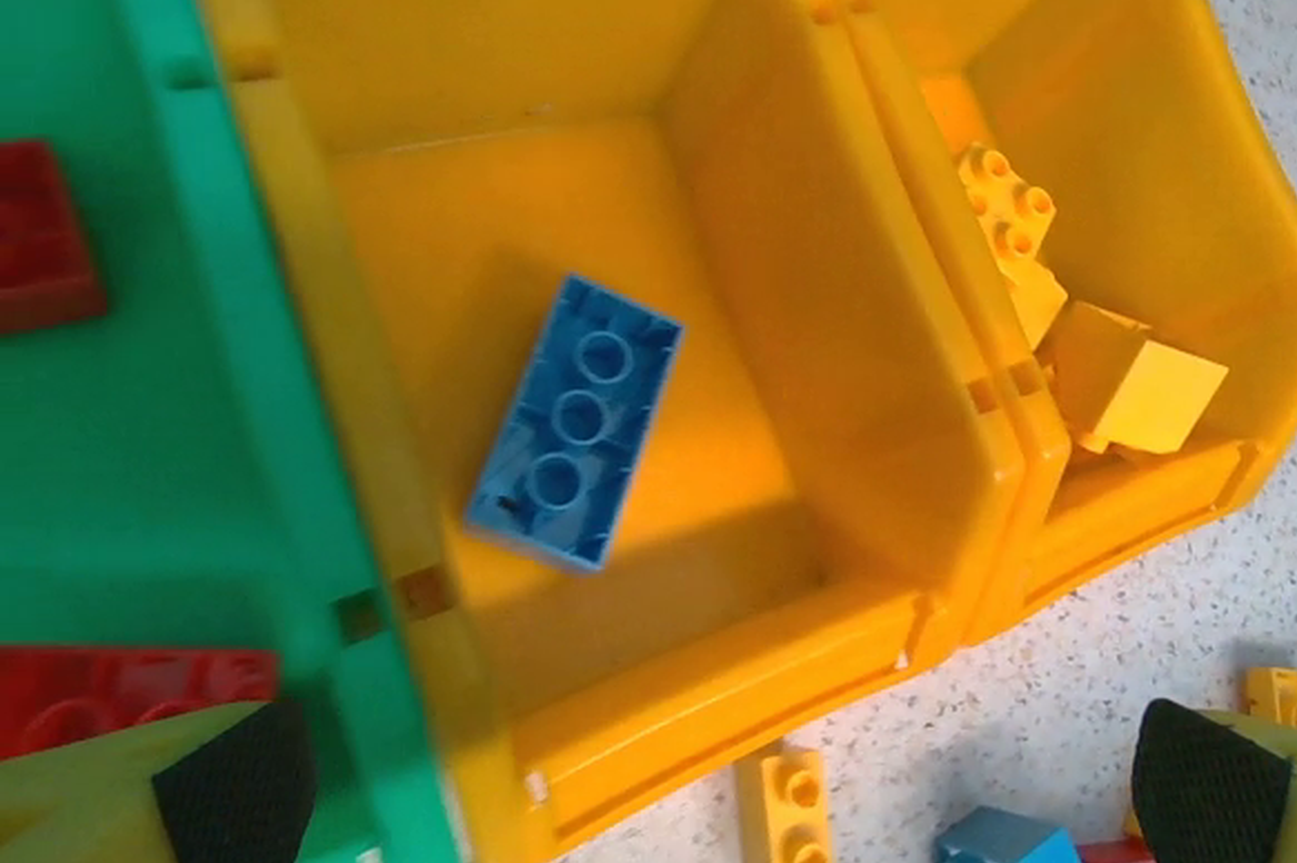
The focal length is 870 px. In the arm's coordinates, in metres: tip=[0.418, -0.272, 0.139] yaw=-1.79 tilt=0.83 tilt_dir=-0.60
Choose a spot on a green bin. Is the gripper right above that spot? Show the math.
Green bin: at (136, 457)
Spot straight below the gripper: (561, 722)
Error right in the image ≈ -0.089 m
Error up in the image ≈ 0.054 m
Image right, in the arm's axes = (cos(yaw), sin(yaw)) = (cos(-1.79), sin(-1.79)) = (-0.217, -0.976)
Image up, in the arm's axes = (-sin(yaw), cos(yaw)) = (0.976, -0.217)
Move = error right × image right + error up × image up = -0.089 × (-0.217, -0.976) + 0.054 × (0.976, -0.217) = (0.072, 0.075) m
New position = tip + move = (0.418, -0.272) + (0.072, 0.075) = (0.490, -0.197) m
Distance to move = √(0.072² + 0.075²) = 0.104 m
Lined up (within 0.02 m)? 0.104 ≥ 0.02, so no
